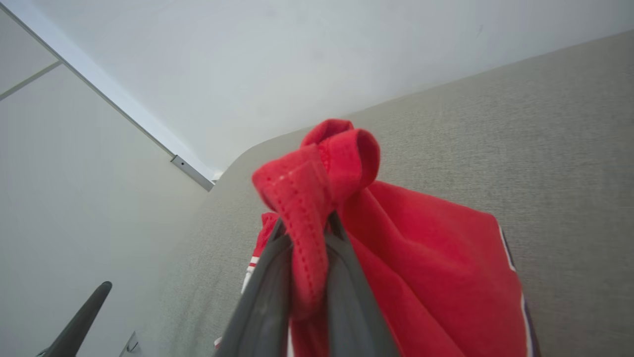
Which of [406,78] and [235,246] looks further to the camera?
[406,78]

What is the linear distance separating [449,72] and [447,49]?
0.045 metres

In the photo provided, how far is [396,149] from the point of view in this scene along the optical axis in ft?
0.867

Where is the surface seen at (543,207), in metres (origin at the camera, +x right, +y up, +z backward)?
(0.150, -0.020, -0.156)

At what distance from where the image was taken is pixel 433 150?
0.773ft

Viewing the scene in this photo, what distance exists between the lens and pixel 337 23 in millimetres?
476

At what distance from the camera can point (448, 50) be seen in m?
0.438

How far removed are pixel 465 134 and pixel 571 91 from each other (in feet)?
0.293

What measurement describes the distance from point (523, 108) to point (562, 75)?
5.6 cm

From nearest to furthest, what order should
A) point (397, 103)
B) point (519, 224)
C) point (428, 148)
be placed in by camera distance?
point (519, 224), point (428, 148), point (397, 103)

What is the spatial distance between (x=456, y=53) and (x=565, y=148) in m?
0.344

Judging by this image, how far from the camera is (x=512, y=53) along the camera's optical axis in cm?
40.1

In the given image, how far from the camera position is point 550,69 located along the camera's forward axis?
0.228 meters

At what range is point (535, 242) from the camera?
0.483 ft

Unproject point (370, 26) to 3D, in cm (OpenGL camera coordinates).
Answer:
(10.4, 28.7, -45.7)

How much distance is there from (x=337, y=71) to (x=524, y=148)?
0.440 meters

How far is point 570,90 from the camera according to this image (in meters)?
0.199

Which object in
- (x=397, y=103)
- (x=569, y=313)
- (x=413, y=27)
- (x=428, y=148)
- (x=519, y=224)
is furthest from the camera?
(x=413, y=27)

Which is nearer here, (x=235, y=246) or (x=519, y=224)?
(x=519, y=224)

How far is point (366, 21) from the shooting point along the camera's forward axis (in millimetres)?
453

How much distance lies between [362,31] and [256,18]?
236 mm

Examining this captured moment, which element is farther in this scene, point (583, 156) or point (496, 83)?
point (496, 83)

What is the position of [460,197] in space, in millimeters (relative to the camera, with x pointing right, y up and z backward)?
(114, -15, -191)
